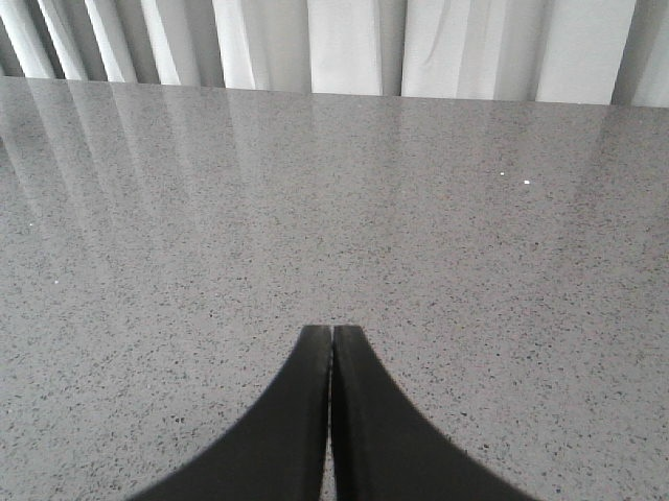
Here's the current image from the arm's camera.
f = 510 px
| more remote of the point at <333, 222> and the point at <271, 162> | the point at <271, 162> |
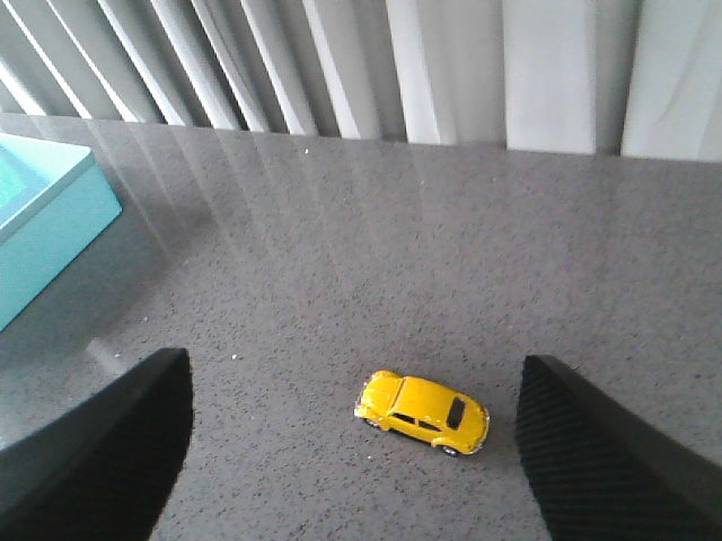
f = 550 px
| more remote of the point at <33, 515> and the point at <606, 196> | the point at <606, 196> |
